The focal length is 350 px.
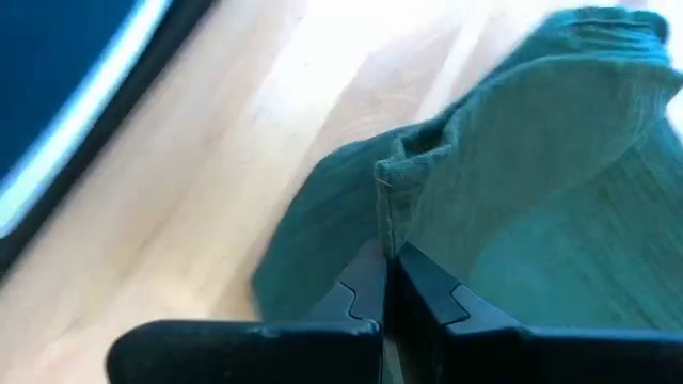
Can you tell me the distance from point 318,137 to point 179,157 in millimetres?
81

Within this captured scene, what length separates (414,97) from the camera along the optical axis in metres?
0.220

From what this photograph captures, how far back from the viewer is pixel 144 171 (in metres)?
0.194

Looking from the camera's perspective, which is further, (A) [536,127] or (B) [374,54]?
(B) [374,54]

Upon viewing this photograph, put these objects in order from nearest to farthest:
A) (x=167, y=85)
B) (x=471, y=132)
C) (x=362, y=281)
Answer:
(x=362, y=281) → (x=471, y=132) → (x=167, y=85)

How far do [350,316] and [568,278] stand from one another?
0.189 metres

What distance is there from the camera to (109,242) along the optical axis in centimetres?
18.4

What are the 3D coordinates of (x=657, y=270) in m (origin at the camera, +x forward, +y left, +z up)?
(0.206, -0.189, -0.045)

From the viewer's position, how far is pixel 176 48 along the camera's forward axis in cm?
21.0

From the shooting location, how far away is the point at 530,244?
19.2cm

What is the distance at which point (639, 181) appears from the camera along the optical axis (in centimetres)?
21.2

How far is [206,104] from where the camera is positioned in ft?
0.677

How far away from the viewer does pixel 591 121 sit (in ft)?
0.550

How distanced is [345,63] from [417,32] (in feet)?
0.183

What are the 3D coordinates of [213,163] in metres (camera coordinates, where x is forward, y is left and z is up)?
(0.199, 0.075, 0.018)

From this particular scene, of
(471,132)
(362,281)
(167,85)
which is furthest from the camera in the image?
(167,85)

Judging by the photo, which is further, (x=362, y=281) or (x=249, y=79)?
(x=249, y=79)

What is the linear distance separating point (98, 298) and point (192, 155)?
8.9cm

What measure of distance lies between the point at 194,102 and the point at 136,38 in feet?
0.139

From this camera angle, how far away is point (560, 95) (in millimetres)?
161

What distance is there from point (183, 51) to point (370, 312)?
21.3 cm

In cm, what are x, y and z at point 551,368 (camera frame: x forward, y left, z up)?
(3.5, -2.1, -1.8)

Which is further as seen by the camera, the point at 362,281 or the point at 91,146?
the point at 91,146
